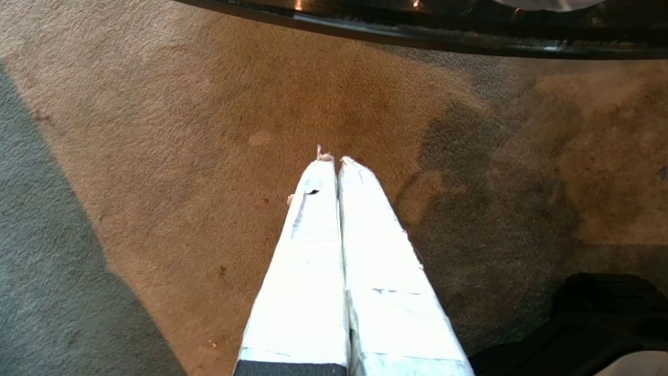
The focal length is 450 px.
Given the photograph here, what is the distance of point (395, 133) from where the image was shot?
0.555 metres

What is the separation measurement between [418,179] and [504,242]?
0.440 feet

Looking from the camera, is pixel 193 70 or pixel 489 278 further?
pixel 489 278

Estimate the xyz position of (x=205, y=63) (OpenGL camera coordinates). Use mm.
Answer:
(-157, 152, -536)

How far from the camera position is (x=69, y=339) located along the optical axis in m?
0.548

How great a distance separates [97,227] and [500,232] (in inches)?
19.88

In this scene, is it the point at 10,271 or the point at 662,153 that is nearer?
the point at 10,271

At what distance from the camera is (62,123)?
1.737ft

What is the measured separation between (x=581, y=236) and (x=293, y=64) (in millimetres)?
413

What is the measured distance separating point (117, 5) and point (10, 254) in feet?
1.128

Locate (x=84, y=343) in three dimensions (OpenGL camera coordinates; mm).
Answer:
(-325, -203, -550)

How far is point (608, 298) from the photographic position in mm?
496

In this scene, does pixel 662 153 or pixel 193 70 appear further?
pixel 662 153

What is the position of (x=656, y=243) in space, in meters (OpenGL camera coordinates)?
(0.395, -0.069, -0.584)

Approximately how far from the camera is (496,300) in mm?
577

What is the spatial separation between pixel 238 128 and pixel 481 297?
0.369 meters

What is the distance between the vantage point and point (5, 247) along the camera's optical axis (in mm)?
535

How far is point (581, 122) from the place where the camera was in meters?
0.568

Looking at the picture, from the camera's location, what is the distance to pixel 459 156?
56.2cm

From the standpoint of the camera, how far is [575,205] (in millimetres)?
575

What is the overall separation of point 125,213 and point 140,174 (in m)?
0.054
